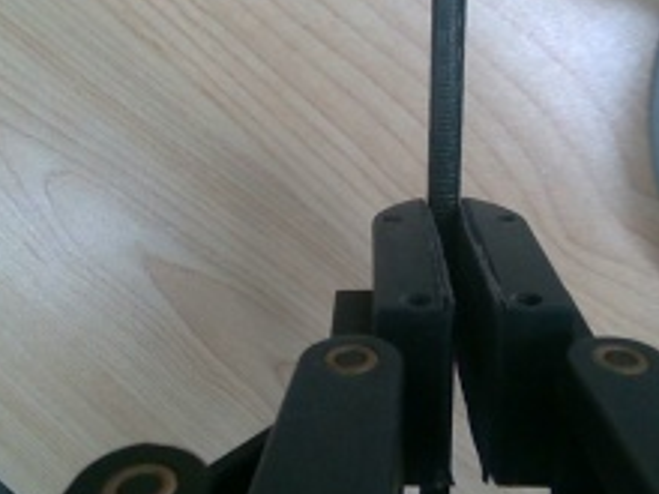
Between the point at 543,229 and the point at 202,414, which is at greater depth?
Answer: The point at 202,414.
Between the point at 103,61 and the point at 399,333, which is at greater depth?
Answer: The point at 103,61.
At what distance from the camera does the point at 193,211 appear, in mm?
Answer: 218 millimetres.
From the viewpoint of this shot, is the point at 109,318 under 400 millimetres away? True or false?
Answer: True.
